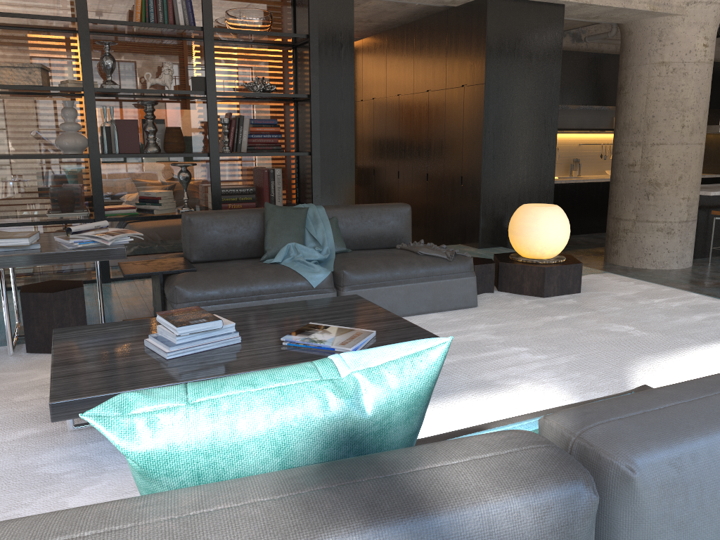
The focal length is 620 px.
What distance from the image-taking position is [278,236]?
4.03m

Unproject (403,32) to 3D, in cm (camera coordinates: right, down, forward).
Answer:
(55, -296, 777)

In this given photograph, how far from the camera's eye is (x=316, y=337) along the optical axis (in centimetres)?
258

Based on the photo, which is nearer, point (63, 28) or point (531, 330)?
point (531, 330)

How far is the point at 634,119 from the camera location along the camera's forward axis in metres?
7.74

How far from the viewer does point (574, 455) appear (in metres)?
0.97

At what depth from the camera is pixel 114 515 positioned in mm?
765

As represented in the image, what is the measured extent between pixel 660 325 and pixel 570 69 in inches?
289

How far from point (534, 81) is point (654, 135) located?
2011 mm

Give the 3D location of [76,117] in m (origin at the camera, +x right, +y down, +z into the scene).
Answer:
(-2.37, -1.27, 5.21)

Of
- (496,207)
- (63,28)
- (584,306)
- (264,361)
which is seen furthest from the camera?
(496,207)

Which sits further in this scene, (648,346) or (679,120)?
(679,120)

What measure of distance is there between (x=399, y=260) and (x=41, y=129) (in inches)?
133

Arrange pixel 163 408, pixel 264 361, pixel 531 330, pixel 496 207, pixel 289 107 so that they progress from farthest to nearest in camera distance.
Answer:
pixel 496 207 → pixel 289 107 → pixel 531 330 → pixel 264 361 → pixel 163 408

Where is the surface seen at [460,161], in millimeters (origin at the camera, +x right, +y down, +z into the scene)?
(1117, -1202, 6902)

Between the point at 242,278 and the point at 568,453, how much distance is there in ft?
9.52

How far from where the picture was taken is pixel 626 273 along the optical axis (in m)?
7.67

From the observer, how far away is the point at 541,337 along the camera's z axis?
3.66m

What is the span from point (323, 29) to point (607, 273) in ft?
10.8

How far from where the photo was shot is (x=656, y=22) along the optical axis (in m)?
7.39

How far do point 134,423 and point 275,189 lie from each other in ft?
16.8

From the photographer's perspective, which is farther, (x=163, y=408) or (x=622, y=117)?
(x=622, y=117)

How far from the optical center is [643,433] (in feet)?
3.19
